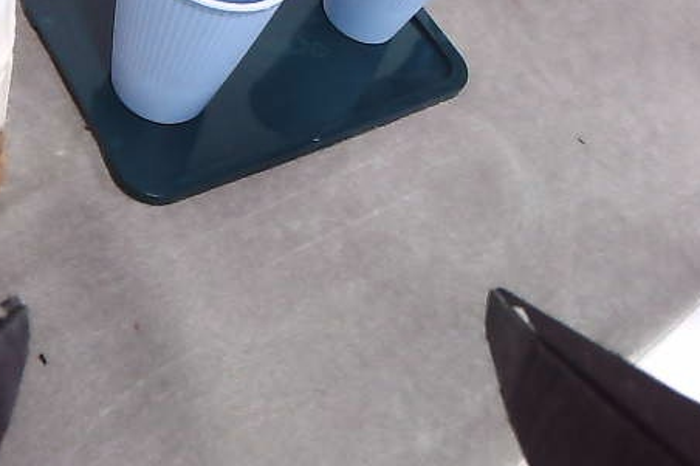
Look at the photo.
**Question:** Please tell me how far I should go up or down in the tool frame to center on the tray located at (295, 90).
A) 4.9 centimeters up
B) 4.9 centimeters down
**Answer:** B

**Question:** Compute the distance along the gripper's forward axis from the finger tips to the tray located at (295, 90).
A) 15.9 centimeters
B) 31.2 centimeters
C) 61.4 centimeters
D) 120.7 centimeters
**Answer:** B

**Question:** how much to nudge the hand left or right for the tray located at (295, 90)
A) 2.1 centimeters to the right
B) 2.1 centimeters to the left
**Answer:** A

